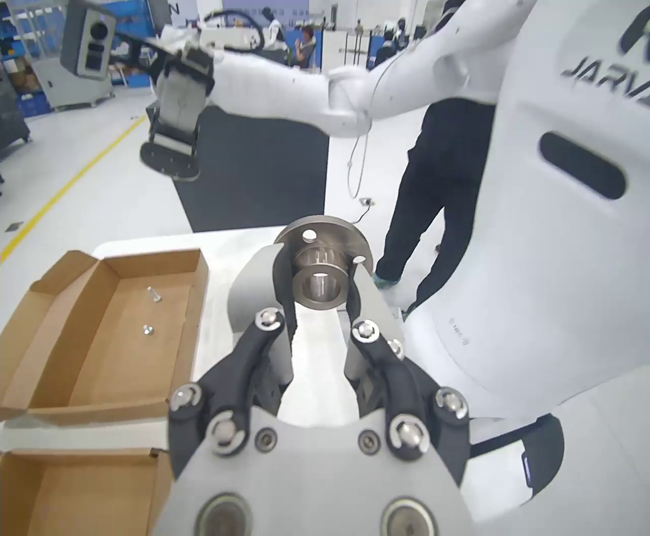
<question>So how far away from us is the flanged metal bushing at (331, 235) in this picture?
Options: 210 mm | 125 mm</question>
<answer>125 mm</answer>
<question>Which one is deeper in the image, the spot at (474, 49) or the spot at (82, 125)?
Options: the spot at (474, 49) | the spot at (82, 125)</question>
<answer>the spot at (82, 125)</answer>
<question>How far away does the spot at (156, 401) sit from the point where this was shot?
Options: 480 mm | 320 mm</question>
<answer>320 mm</answer>
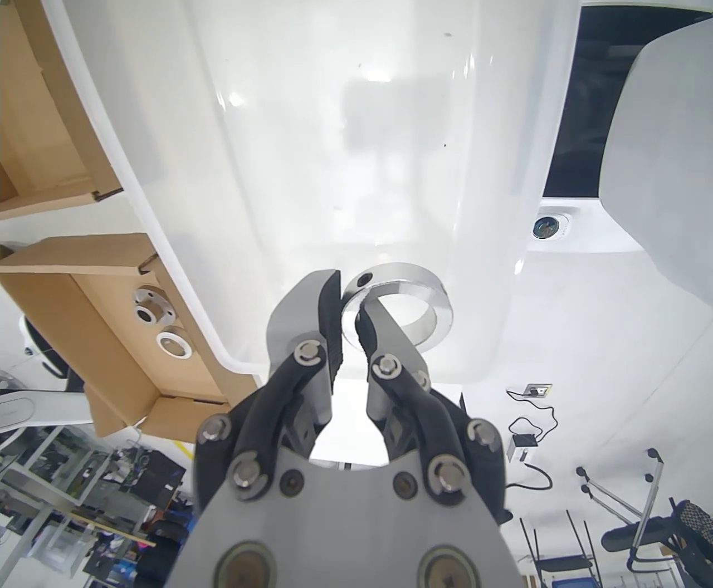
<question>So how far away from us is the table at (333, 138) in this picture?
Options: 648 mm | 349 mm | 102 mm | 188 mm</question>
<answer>188 mm</answer>
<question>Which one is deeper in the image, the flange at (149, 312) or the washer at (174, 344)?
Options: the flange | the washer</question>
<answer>the washer</answer>
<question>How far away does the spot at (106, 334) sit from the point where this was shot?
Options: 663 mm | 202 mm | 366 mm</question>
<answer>366 mm</answer>
